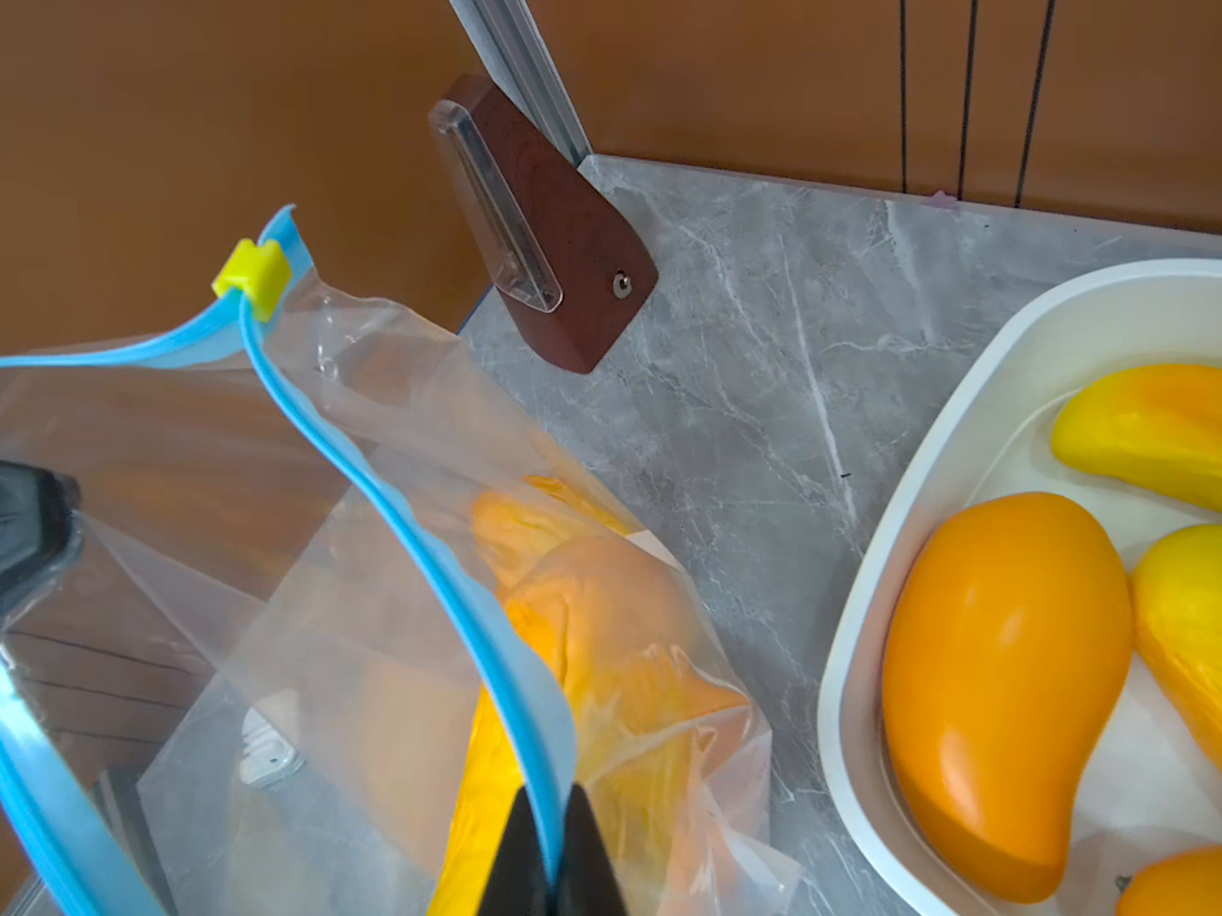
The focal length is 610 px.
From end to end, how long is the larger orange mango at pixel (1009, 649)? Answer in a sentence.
In real life, the larger orange mango at pixel (1009, 649) is about 146 mm long.
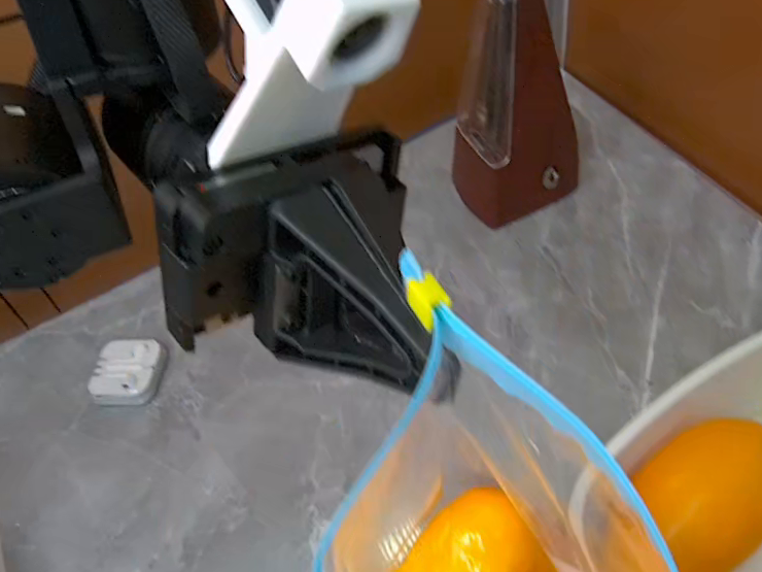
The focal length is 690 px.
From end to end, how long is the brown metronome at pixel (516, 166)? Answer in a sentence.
In real life, the brown metronome at pixel (516, 166) is about 184 mm long.
